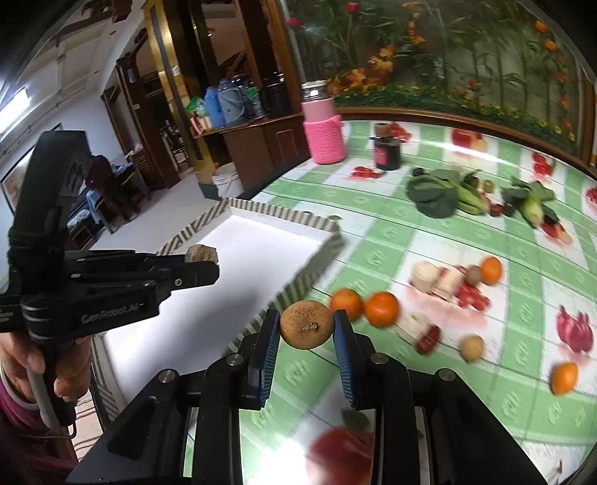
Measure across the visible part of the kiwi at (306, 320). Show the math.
Physical size ~ 2.6 cm
Edge pixels: (306, 300), (306, 349)
Apparent size = 349 - 300 = 49 px
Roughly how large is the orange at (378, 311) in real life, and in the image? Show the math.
Physical size ~ 3.0 cm
Edge pixels: (367, 319), (397, 299)
Apparent size = sqrt((397 - 367)**2 + (319 - 299)**2) = 36 px
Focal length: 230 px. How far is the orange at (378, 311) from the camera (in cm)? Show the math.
Depth = focal length * physical size / apparent size = 230 * 3.0 / 36 = 19.2 cm
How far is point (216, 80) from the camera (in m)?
1.453
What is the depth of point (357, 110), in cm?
102.5
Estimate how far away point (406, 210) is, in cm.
30.5
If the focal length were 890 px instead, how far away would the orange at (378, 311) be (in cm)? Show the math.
Depth = focal length * physical size / apparent size = 890 * 3.0 / 36 = 74.2 cm
